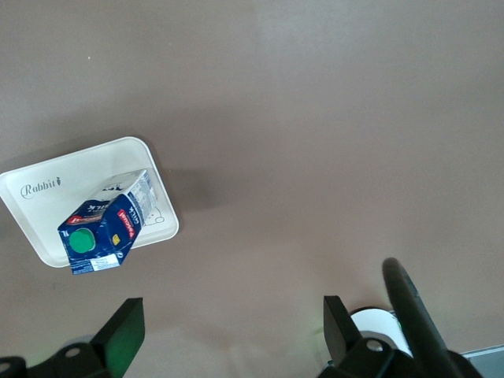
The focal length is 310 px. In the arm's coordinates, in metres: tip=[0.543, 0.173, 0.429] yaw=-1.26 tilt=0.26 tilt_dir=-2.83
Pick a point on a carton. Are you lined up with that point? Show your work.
Carton: at (102, 228)
Spot straight below the gripper: (245, 137)
Offset right in the picture ≈ -0.190 m
Offset up in the picture ≈ -0.078 m
Picture right, in the arm's axes = (cos(yaw), sin(yaw)) = (cos(-1.26), sin(-1.26)) = (0.306, -0.952)
Picture up, in the arm's axes = (-sin(yaw), cos(yaw)) = (0.952, 0.306)
Move = offset right × picture right + offset up × picture up = -0.190 × (0.306, -0.952) + (-0.078) × (0.952, 0.306) = (-0.132, 0.157) m
Goal = tip + move = (0.543, 0.173) + (-0.132, 0.157) = (0.411, 0.330) m
Distance to move = √((-0.132)² + 0.157²) = 0.205 m
Lined up (within 0.02 m)? 0.205 ≥ 0.02, so no
